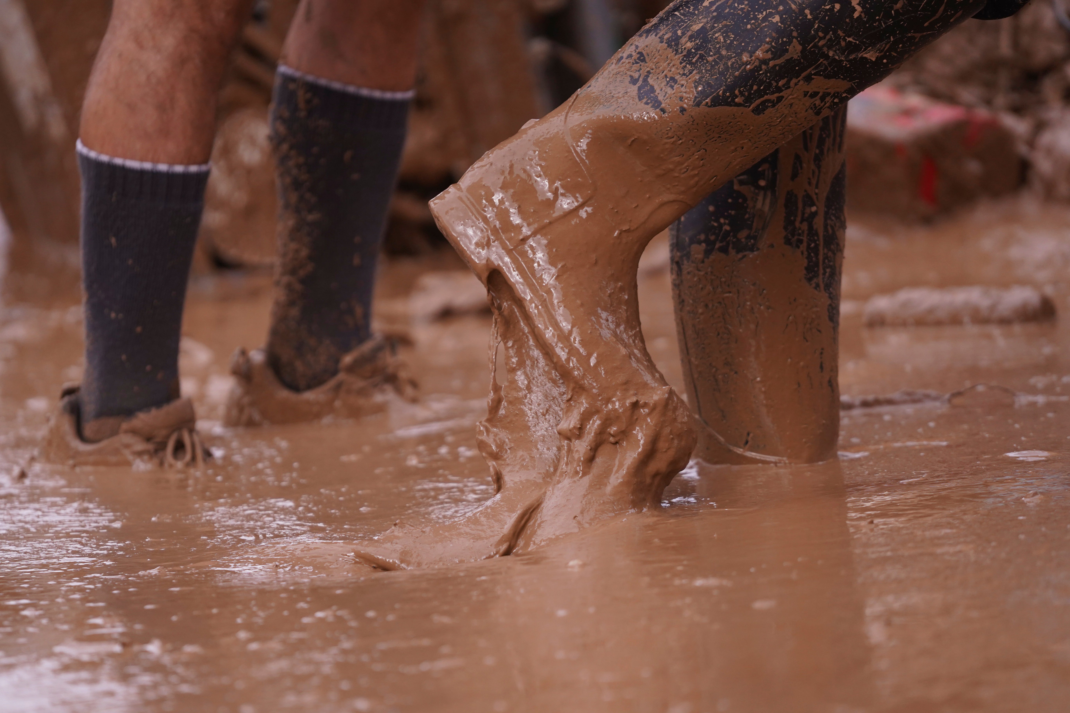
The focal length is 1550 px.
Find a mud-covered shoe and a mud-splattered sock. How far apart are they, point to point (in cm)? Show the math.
Mud-covered shoe: at (325, 400), depth: about 135.0 cm
Mud-splattered sock: at (329, 217), depth: about 133.6 cm
Offset across the image: about 15.8 cm
Depth offset = 135.0 - 133.6 = 1.4 cm
Total distance = sqrt(offset across the image^2 + depth offset^2) = sqrt(15.8^2 + 1.4^2) = 15.9 cm
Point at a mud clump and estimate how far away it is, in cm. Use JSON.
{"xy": [959, 307], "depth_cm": 163.3}
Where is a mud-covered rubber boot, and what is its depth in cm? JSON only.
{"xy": [765, 302], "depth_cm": 103.0}
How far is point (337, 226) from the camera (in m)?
1.340
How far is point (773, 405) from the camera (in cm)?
103.0
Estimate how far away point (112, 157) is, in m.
1.166
